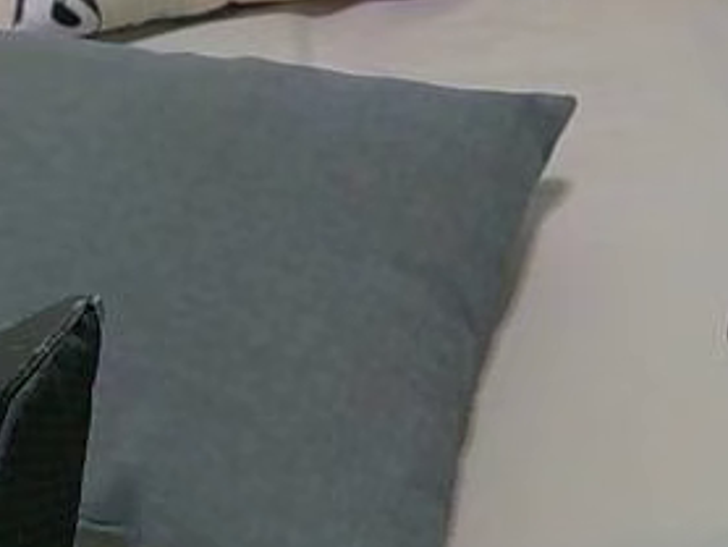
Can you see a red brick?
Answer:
No
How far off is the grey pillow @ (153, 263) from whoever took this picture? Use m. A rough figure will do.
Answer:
0.44 metres
